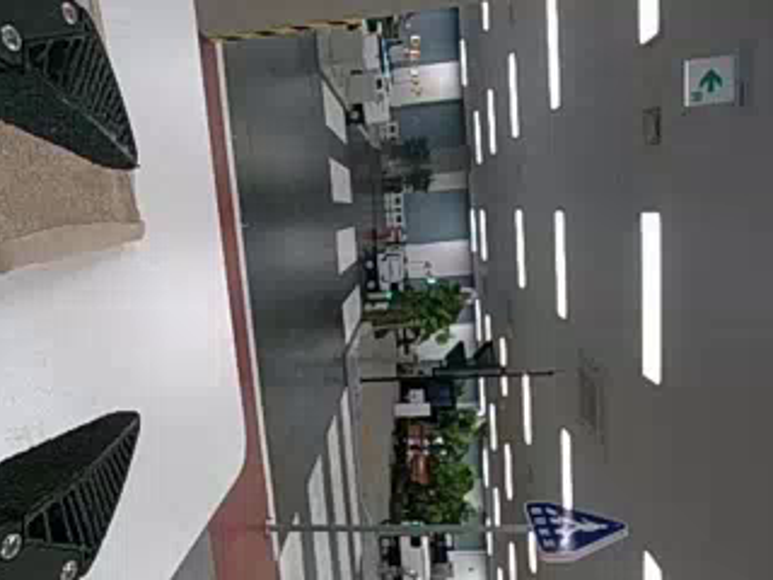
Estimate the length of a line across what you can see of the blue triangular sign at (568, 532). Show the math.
True span ≈ 47.7 cm
Opposite edges: (535, 532), (626, 532)
Apparent span = 626 − 535 = 91 px
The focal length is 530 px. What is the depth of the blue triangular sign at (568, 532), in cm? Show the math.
Depth = focal length × true span ÷ apparent span = 530 × 47.7 ÷ 91 = 277.8 cm
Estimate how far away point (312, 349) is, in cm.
491.2
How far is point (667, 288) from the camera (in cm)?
360.4
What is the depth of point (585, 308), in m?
5.508
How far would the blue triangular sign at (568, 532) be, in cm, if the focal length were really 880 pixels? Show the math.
Depth = focal length × true span ÷ apparent span = 880 × 47.7 ÷ 91 = 461.3 cm
